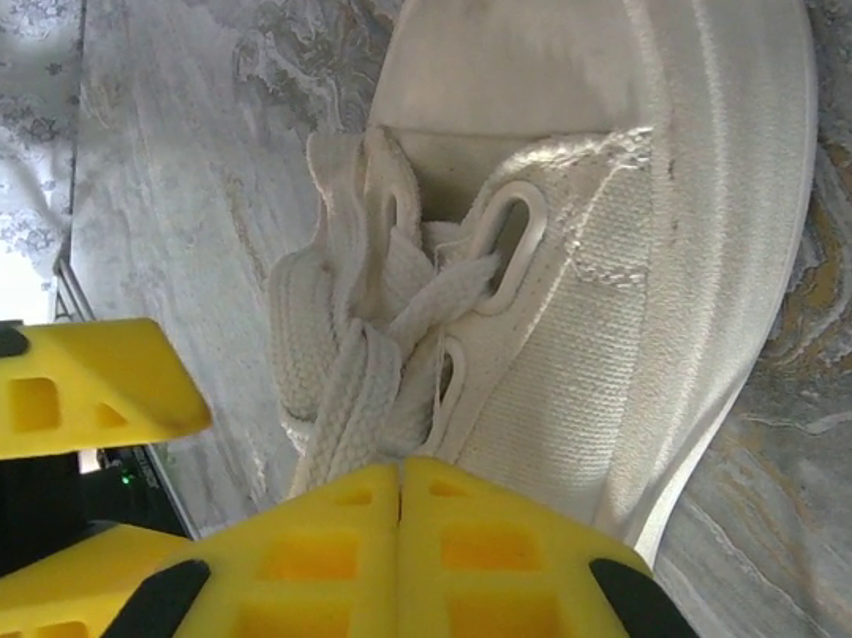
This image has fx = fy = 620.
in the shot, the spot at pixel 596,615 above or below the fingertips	below
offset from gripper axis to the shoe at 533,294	22 mm right, 23 mm up
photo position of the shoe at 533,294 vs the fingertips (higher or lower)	higher
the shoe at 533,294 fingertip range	38 mm
